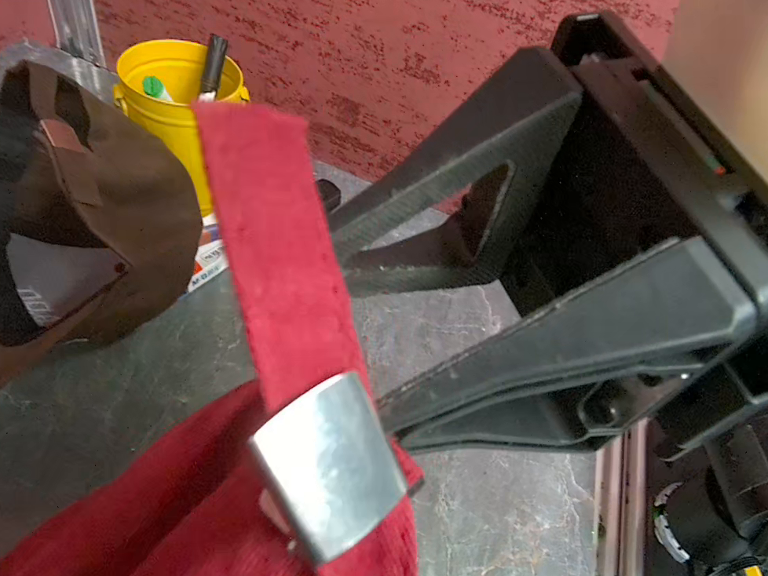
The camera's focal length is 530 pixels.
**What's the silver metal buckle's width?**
0.7 inches

